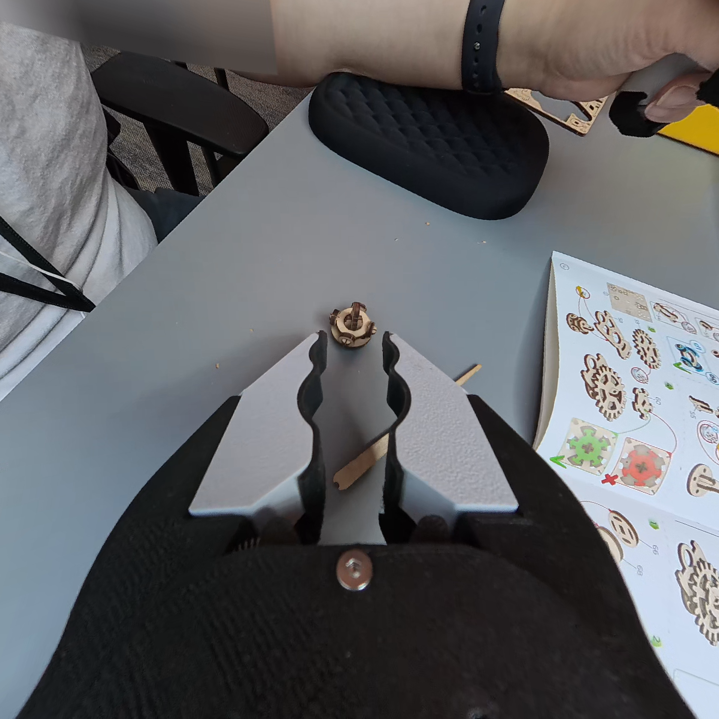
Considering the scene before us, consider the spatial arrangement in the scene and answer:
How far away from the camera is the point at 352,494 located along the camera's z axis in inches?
5.74

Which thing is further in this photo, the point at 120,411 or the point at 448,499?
the point at 120,411

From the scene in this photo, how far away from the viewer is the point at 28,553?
4.85 inches

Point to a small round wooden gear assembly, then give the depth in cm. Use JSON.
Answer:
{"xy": [352, 326], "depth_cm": 16.4}

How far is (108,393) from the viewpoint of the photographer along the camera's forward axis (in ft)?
0.488

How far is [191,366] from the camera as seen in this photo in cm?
15.9

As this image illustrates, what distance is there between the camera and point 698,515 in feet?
0.518

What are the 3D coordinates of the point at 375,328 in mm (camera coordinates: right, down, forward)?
(9, -18, 178)

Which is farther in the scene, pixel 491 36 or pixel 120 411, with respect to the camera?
pixel 491 36

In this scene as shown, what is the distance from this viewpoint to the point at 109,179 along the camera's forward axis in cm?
26.2

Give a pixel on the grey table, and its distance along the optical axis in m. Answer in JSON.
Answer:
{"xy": [241, 280], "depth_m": 0.180}

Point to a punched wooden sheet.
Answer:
(556,105)

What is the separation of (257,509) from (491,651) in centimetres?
4.6

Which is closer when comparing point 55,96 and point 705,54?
point 705,54

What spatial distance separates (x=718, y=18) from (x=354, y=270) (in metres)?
0.187

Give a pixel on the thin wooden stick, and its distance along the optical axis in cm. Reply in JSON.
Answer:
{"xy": [363, 459], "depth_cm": 15.0}

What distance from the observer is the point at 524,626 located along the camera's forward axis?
0.044 metres

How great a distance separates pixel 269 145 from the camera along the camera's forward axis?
22.2cm

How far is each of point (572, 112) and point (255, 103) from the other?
1501 mm

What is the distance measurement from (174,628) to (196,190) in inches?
25.48

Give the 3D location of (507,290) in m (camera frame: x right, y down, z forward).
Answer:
(0.099, -0.046, 0.201)
